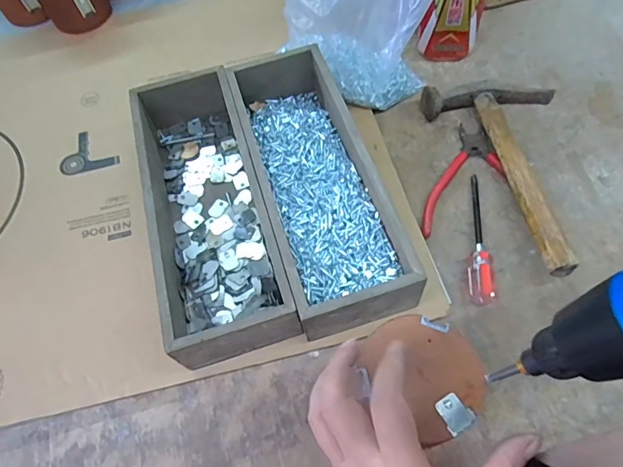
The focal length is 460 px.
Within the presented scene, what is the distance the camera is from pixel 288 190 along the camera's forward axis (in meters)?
0.43

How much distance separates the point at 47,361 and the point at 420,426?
31.7 centimetres

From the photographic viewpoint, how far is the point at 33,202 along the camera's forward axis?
18.89 inches

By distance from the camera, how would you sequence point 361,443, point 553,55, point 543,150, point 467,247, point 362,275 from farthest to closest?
point 553,55, point 543,150, point 467,247, point 362,275, point 361,443

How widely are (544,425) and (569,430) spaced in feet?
0.06

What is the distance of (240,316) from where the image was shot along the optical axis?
0.38 m

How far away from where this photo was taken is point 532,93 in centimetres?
49.6

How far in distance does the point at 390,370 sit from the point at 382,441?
36mm

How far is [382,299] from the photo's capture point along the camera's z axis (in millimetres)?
350

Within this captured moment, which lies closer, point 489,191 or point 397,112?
point 489,191

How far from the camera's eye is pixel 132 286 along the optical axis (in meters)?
0.42

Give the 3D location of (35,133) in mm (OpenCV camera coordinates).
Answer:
(-321, -117, 531)

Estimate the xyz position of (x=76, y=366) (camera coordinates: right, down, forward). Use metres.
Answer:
(-0.201, 0.114, 0.391)

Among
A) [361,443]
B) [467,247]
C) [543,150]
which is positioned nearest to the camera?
[361,443]

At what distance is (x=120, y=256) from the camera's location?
442 millimetres

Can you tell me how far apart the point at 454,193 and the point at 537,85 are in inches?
6.91

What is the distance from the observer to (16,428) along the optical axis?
0.38 m

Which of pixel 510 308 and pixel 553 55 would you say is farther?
pixel 553 55

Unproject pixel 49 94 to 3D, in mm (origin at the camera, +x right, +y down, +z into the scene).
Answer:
(-320, -170, 559)

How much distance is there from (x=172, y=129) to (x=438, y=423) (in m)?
0.40

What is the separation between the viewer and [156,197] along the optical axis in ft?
1.35

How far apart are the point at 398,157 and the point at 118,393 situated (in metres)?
0.35

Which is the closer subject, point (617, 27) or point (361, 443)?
point (361, 443)
